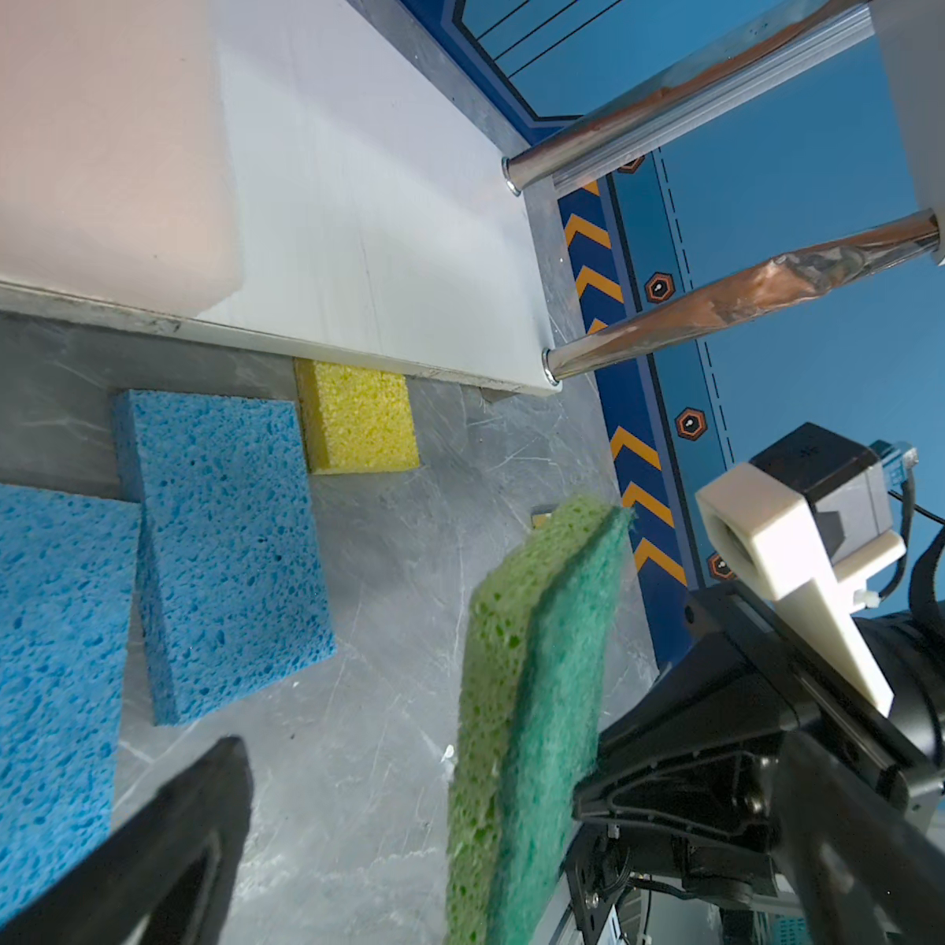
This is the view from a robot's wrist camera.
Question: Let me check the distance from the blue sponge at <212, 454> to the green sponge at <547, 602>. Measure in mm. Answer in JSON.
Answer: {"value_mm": 181}

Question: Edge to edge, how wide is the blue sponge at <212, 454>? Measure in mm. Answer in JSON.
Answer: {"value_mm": 74}

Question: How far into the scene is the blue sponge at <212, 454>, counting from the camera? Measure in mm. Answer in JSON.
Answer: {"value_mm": 227}

